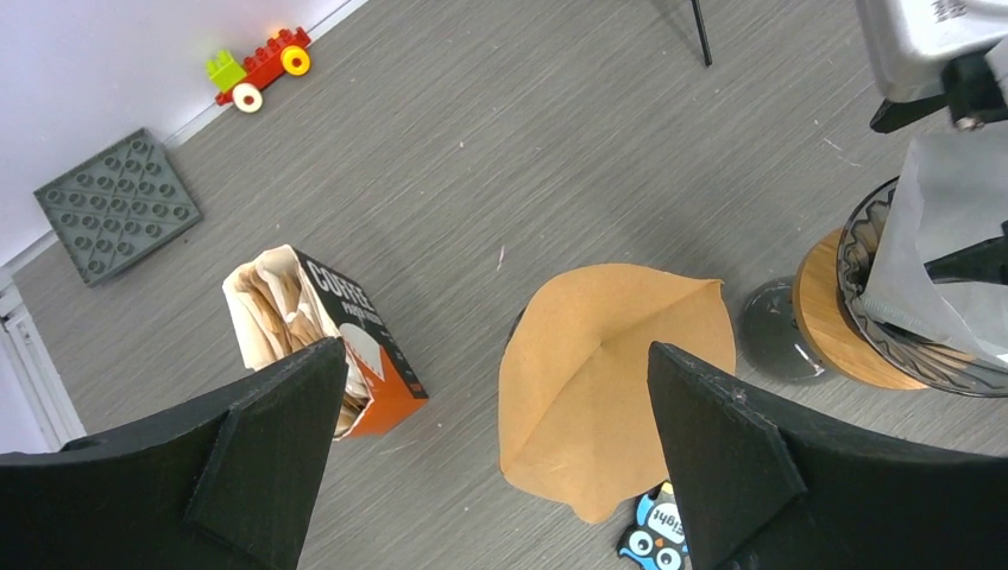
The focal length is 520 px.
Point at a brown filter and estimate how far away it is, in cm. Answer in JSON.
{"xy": [606, 367], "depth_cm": 28.0}
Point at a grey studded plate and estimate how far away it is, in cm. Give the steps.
Pixel: (117, 204)
Edge pixels: (61, 241), (176, 172)
Apparent size = √((176 - 61)² + (241 - 172)²) = 134 px
Actual size ≈ 13.1 cm
Depth = focal length × actual size / apparent size = 520 × 13.1 / 134 = 50.8 cm
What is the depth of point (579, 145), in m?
0.49
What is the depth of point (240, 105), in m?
0.54
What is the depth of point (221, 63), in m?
0.52
